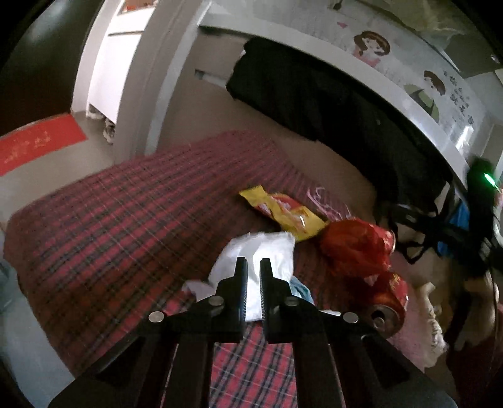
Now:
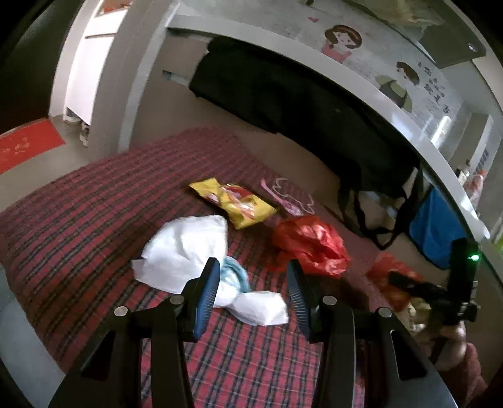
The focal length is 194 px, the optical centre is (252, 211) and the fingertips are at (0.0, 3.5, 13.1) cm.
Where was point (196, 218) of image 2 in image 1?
[267, 236]
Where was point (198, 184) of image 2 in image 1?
[246, 192]
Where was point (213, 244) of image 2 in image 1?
[283, 263]
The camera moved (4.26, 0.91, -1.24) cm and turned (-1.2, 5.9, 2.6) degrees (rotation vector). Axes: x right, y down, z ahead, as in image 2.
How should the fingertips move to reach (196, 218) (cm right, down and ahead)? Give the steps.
In image 1: (267, 236)
Lens distortion: small
With the camera's turn undone = (267, 236) rotated by (1.2, -5.9, -2.6) degrees = (248, 232)
Parallax in x = 248 - 196 = 52 px
Pixels from centre = 248 - 252 = -4 px
Depth = (focal length * move right - pixels from centre * move ahead) / parallax = (194 * 4.26 - (-4) * (-1.24)) / 52 = (826.44 - 4.96) / 52 = 821.48 / 52 = 15.8 cm
Right of the camera = (x - centre x) * depth / focal length = (196 - 252) * 15.8 / 194 = -4.6 cm
Down from the camera = (y - centre y) * depth / focal length = (218 - 211) * 15.8 / 194 = 0.6 cm
From the fingertips = (right, down, depth) - fingertips = (-4.6, 0.6, 15.8) - (0.0, 3.5, 13.1) = (-4.6, -2.9, 2.7) cm
Between the fingers? no
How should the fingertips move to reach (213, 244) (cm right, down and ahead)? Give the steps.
In image 1: (283, 263)
Lens distortion: small
With the camera's turn undone = (283, 263) rotated by (1.2, -5.9, -2.6) degrees = (265, 257)
Parallax in x = 265 - 213 = 52 px
Pixels from centre = 265 - 252 = 13 px
Depth = (focal length * move right - pixels from centre * move ahead) / parallax = (194 * 4.26 - 13 * (-1.24)) / 52 = (826.44 - (-16.12)) / 52 = 842.56 / 52 = 16.2 cm
Right of the camera = (x - centre x) * depth / focal length = (213 - 252) * 16.2 / 194 = -3.3 cm
Down from the camera = (y - centre y) * depth / focal length = (244 - 211) * 16.2 / 194 = 2.8 cm
From the fingertips = (right, down, depth) - fingertips = (-3.3, 2.8, 16.2) - (0.0, 3.5, 13.1) = (-3.3, -0.7, 3.1) cm
Between the fingers? no
